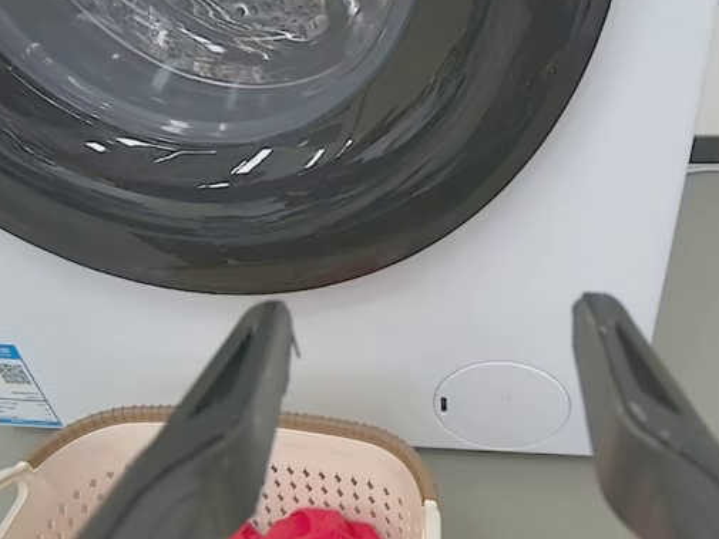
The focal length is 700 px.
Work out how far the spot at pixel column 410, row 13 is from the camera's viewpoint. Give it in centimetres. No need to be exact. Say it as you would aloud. Thirty-five centimetres.
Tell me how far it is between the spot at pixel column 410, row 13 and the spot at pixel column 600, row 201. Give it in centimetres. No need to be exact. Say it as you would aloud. Sixteen centimetres.
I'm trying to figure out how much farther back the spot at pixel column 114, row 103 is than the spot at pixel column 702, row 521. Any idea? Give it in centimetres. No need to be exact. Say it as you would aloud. Thirty-nine centimetres.
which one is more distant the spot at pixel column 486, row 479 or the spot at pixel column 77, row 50 The spot at pixel column 486, row 479.
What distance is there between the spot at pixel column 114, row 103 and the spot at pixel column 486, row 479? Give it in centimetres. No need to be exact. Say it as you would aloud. Forty-one centimetres.
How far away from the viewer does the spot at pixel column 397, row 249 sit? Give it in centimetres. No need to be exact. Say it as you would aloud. Forty-three centimetres.
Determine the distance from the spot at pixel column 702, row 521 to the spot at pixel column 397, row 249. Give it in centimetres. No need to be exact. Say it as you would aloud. Thirty-six centimetres.
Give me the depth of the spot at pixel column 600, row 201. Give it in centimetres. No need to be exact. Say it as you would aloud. Forty-one centimetres.
